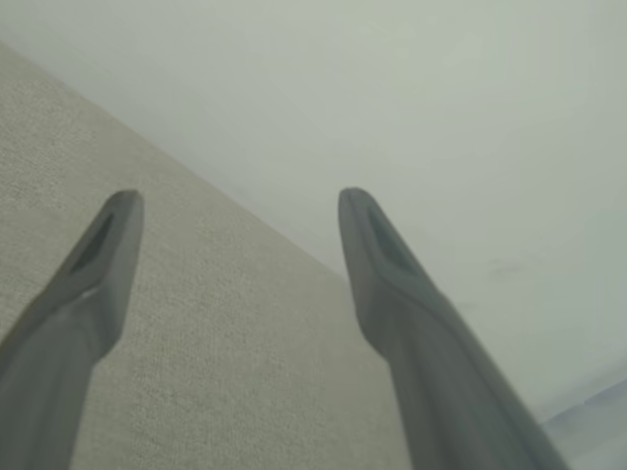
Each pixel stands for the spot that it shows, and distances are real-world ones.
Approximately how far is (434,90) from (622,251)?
528mm

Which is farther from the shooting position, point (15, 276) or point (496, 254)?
point (496, 254)

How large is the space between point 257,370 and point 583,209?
716 mm

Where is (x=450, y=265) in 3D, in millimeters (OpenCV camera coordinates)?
(227, 50, 880)

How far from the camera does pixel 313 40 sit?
1.918 ft

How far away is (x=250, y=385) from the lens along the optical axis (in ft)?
1.093

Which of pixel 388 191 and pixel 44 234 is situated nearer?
pixel 44 234

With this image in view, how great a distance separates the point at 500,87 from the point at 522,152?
122 mm

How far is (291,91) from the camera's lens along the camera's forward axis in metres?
0.620

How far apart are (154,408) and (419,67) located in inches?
21.03

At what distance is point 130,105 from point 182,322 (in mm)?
371

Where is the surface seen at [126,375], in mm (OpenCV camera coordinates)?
(-98, 73, 260)

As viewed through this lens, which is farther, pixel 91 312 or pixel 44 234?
pixel 44 234

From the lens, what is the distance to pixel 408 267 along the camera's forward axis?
86 mm

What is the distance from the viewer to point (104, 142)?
0.386 metres

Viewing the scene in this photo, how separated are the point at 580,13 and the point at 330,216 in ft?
1.406

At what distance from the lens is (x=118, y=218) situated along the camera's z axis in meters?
0.095

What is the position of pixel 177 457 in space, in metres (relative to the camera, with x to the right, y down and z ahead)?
(-0.069, 0.111, 0.257)

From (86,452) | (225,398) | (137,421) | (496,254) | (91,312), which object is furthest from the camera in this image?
(496,254)

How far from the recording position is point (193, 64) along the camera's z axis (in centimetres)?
57.0

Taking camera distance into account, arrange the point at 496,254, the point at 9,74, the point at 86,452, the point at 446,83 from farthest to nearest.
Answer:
the point at 496,254 → the point at 446,83 → the point at 9,74 → the point at 86,452

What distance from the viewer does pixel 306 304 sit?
0.470 meters

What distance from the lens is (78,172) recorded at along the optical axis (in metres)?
0.328
